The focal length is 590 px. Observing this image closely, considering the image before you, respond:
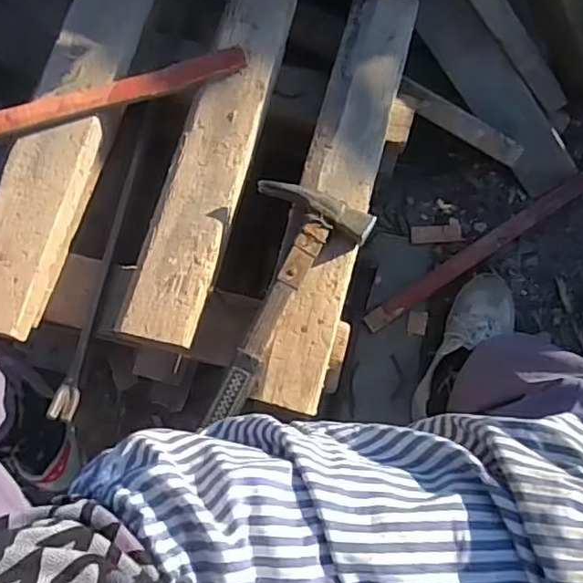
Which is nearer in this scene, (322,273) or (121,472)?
(121,472)

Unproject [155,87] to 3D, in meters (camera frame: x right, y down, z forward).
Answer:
(-0.166, -0.250, 0.714)

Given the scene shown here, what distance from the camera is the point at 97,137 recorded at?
2.377ft

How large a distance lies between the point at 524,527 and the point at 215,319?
0.653m

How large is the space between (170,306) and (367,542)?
46.1 centimetres

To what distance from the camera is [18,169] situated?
70.3 cm

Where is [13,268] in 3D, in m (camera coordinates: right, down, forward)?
(-0.320, -0.027, 0.686)

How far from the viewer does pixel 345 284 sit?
0.675 metres

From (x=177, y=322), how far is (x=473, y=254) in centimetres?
51.4

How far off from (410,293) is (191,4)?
54.5 centimetres

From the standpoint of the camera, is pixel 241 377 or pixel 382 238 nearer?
pixel 241 377

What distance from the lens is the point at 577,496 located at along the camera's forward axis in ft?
0.795

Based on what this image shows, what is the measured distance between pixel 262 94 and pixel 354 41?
0.446 feet

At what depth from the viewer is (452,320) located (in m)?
0.897

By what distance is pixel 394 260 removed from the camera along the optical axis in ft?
3.151

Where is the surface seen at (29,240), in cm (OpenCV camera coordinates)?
(-30.4, -6.0, 69.1)

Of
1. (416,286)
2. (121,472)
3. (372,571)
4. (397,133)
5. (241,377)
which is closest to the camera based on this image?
(372,571)

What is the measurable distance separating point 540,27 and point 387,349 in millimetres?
579

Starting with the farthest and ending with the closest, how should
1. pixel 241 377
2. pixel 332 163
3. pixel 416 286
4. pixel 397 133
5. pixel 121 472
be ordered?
pixel 416 286
pixel 397 133
pixel 332 163
pixel 241 377
pixel 121 472

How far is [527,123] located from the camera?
0.911 metres

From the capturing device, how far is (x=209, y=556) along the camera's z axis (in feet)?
0.810

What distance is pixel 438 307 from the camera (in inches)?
37.61

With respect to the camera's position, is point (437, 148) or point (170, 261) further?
point (437, 148)
